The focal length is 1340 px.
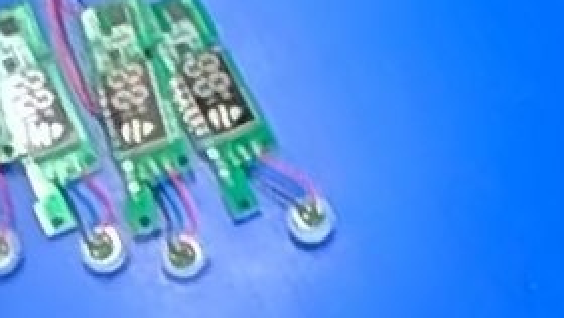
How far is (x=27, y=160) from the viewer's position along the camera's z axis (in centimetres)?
22.9

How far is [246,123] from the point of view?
229 millimetres

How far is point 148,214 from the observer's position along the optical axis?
0.744ft

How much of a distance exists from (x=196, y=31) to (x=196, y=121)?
1.8 cm

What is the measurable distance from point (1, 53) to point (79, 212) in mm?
32

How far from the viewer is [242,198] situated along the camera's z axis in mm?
227

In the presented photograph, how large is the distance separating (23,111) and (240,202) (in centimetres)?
4.1

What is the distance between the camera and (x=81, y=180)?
0.755ft

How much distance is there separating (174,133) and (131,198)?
13 mm

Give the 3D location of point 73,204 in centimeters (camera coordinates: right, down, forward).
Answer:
(-3.5, 0.8, 22.9)

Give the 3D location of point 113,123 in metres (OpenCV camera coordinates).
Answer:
(-0.029, -0.006, 0.229)

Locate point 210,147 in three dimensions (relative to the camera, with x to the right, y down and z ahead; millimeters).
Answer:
(-12, -2, 228)

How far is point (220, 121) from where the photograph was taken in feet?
0.751

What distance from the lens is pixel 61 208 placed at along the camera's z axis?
22.7 centimetres

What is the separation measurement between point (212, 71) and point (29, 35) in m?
0.034

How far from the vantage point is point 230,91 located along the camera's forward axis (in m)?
0.231
